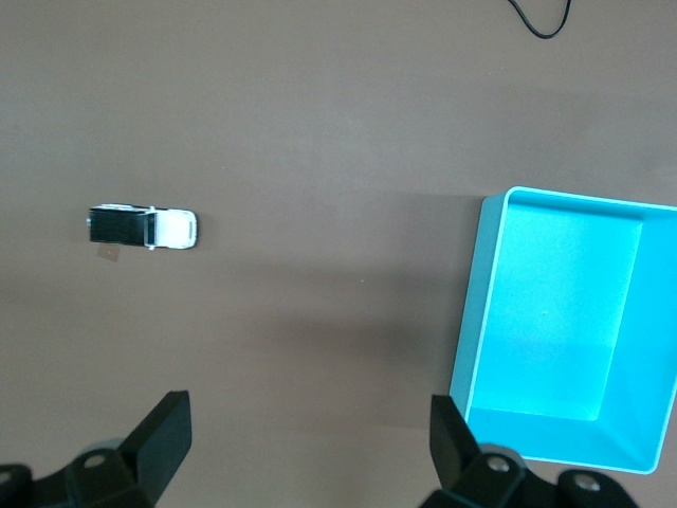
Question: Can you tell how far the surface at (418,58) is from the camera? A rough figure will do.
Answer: 53cm.

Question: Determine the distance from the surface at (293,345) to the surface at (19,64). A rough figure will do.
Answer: 52cm.

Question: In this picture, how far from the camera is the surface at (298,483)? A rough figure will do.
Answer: 61cm.

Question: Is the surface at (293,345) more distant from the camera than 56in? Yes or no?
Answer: No.

